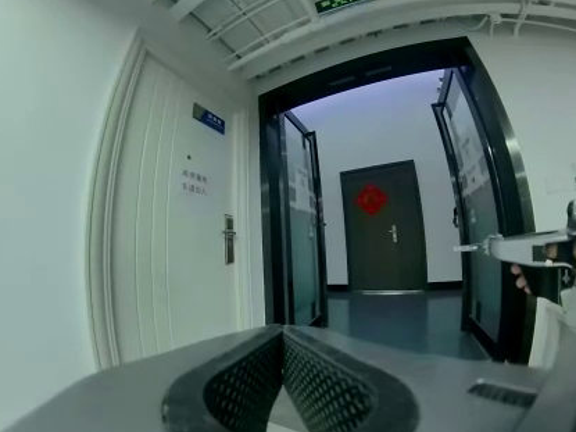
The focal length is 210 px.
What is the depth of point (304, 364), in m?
0.08
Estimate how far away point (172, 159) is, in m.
1.09
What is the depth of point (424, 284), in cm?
314.4
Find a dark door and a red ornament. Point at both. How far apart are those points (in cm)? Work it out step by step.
Dark door: pixel (385, 246), depth ≈ 355.5 cm
Red ornament: pixel (371, 199), depth ≈ 376.6 cm
Gap across the image ≈ 89.6 cm
Depth gap = 376.6 - 355.5 = 21.1 cm
Total distance = sqrt(gap across the image^2 + depth gap^2) = sqrt(89.6^2 + 21.1^2) = 92.1 cm
